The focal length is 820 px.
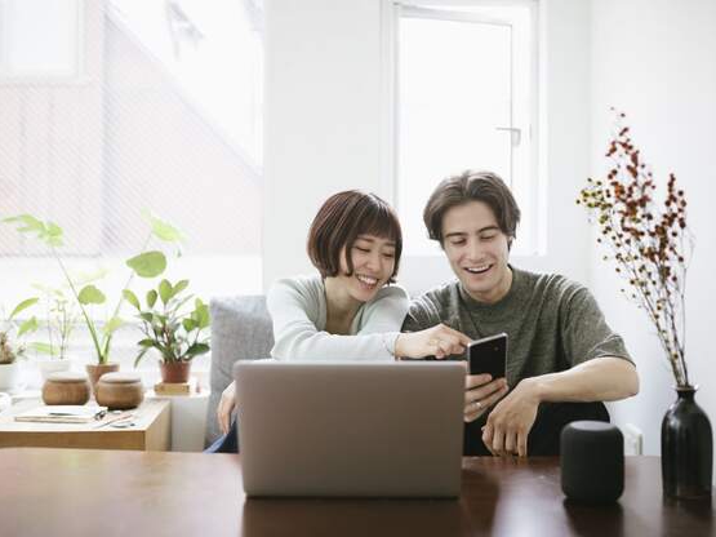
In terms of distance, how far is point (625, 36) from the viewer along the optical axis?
8.97 ft

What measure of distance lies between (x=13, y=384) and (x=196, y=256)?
33.9 inches

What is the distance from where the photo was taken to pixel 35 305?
3.49 m

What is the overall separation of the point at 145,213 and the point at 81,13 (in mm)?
955

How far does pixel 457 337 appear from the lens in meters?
1.70

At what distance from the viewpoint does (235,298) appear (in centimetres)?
279

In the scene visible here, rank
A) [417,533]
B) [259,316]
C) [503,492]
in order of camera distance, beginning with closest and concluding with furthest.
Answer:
[417,533]
[503,492]
[259,316]

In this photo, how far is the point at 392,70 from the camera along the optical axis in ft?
10.6

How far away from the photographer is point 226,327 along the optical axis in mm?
2738

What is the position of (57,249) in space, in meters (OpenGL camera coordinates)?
(-1.26, 0.08, -3.47)

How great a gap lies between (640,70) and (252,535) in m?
2.06

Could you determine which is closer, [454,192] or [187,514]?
[187,514]

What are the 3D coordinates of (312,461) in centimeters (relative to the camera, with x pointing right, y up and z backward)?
(-7, -29, -123)

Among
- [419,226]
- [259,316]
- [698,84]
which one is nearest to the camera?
[698,84]

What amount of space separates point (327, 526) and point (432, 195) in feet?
4.12

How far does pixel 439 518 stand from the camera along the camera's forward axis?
1155 mm

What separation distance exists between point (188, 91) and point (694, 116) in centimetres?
211

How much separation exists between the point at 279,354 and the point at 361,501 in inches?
33.8

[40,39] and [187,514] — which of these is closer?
[187,514]

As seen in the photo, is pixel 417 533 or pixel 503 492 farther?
pixel 503 492

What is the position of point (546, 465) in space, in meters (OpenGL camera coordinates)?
(0.34, -0.36, -1.49)

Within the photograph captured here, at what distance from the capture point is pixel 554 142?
3.16 meters

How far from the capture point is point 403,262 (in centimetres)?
315
